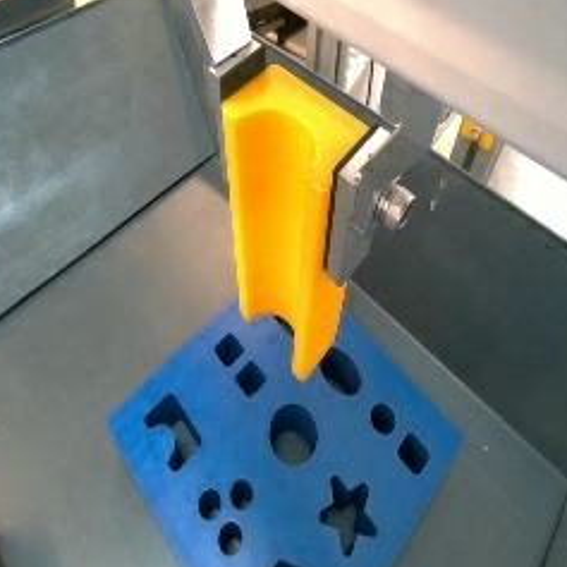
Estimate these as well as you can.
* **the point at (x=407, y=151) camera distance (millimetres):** 111
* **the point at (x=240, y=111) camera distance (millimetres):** 130
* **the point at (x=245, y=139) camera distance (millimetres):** 135
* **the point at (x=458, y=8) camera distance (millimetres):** 66
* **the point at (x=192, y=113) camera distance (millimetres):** 556
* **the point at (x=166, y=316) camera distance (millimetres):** 438
